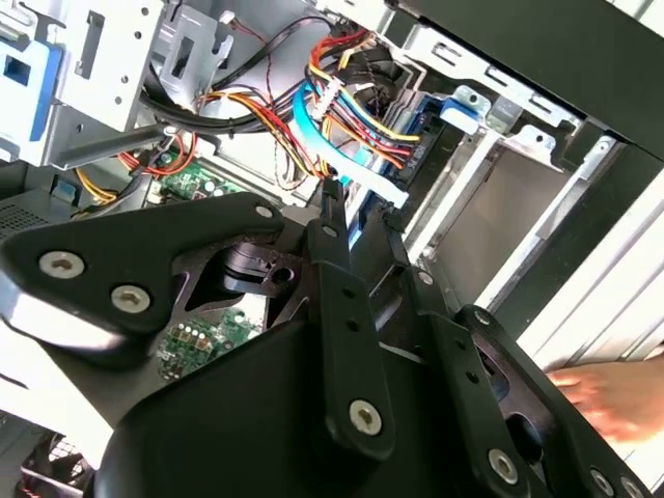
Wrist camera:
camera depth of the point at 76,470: 32.8 centimeters
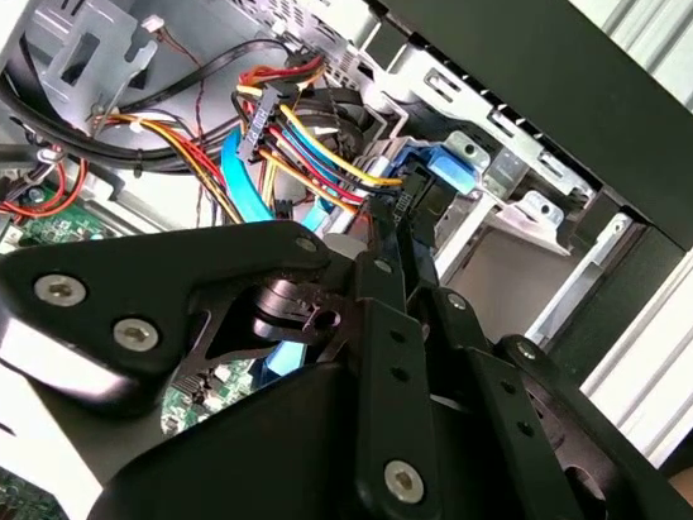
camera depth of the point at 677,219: 17.1 centimeters
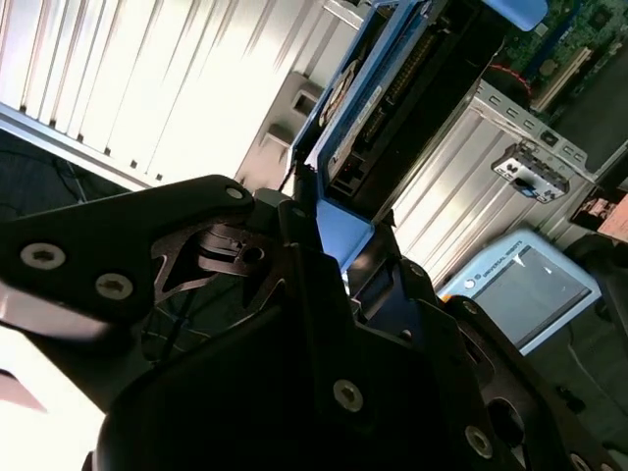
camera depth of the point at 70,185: 144.0 centimeters
